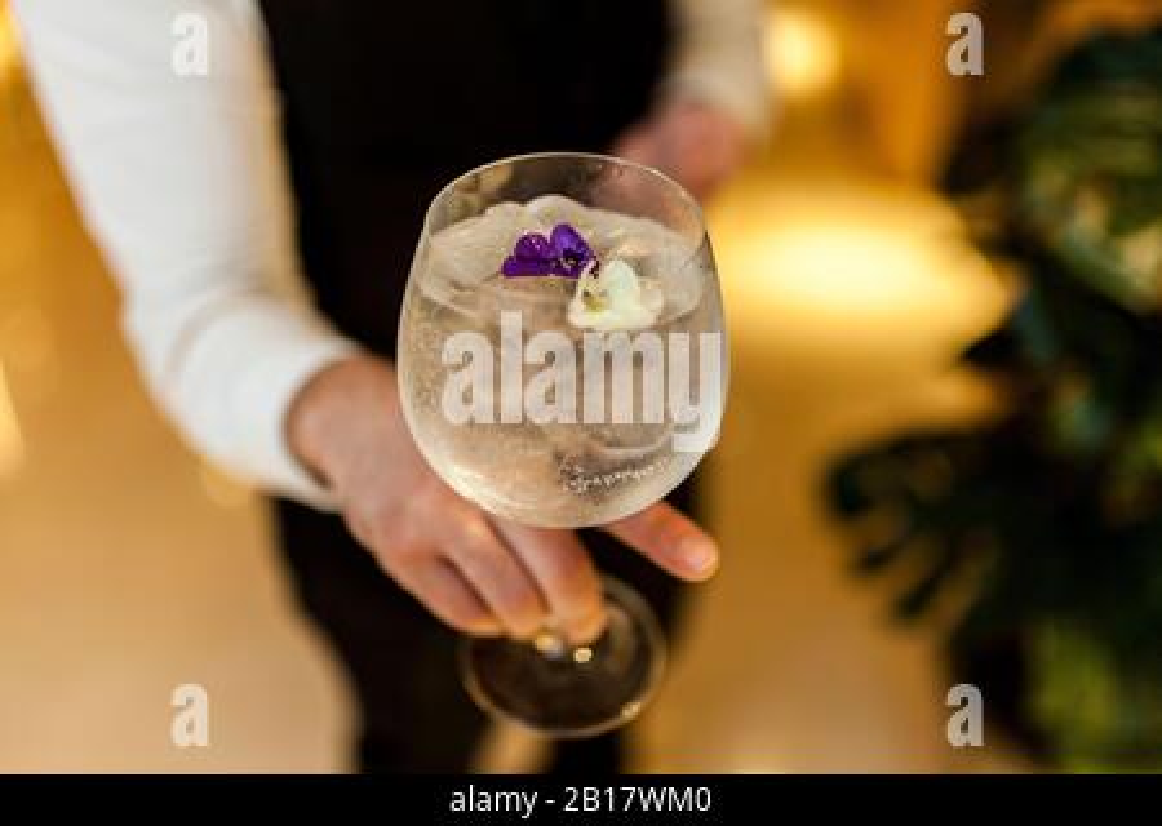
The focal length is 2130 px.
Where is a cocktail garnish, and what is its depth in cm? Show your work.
Location: (551, 254)
Edges: (504, 259), (592, 251)
Size in the image = sqrt((592 - 504)^2 + (259 - 251)^2) = 88 px
Physical size: about 2.8 cm
Depth = focal length * physical size / size in the image = 2130 * 2.8 / 88 = 67.8 cm
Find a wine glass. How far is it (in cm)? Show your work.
Location: (564, 391)
Edges: (559, 153), (569, 736)
Size in the image = sqrt((569 - 559)^2 + (736 - 153)^2) = 583 px
Physical size: about 18.7 cm
Depth = focal length * physical size / size in the image = 2130 * 18.7 / 583 = 68.3 cm
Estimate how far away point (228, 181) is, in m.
0.87
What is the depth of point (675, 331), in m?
0.67
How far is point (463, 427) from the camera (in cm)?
68.2
